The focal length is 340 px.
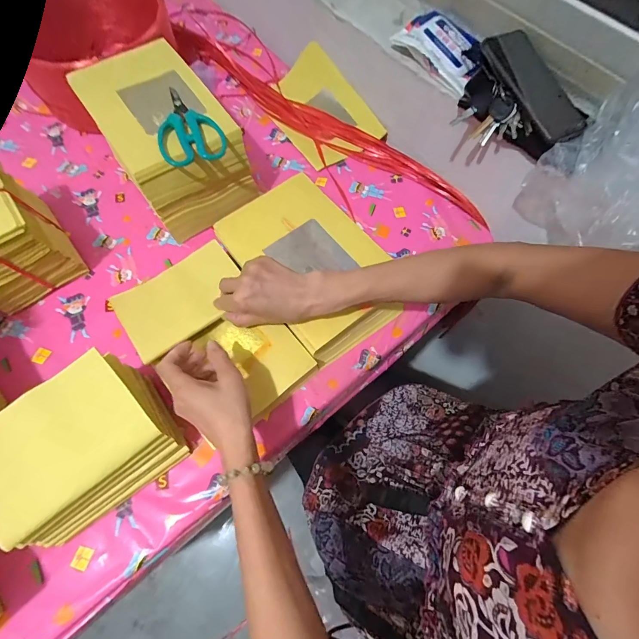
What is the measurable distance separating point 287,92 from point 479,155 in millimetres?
439

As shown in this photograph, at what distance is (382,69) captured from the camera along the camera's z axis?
58.0cm

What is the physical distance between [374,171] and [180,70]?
339mm

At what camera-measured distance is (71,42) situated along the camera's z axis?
788mm

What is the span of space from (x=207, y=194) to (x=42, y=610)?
0.534 metres

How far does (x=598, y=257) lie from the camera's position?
29.8 cm

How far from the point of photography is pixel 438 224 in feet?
1.859

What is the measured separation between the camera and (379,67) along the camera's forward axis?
0.583m

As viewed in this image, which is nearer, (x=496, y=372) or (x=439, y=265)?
(x=439, y=265)

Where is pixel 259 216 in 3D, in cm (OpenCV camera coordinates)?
(-8.4, -14.5, 48.0)

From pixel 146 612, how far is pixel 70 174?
44.64 inches

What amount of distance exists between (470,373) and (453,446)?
50.5 cm

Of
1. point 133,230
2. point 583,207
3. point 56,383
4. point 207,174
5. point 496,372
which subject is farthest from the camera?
point 496,372

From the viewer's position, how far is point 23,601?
1.179 ft

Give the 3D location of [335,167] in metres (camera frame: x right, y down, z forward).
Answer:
(0.028, -0.273, 0.611)

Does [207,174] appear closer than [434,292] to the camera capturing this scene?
No

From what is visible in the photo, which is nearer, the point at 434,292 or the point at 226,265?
the point at 434,292

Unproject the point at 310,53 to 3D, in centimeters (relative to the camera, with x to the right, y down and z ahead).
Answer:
(-1.8, -50.4, 64.7)

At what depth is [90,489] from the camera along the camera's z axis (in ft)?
1.122

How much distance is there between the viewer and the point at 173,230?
1.727ft

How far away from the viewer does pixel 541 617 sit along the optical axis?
18.2 centimetres

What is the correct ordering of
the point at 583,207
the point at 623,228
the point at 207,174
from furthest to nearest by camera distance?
the point at 207,174, the point at 583,207, the point at 623,228

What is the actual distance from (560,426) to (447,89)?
49.7cm
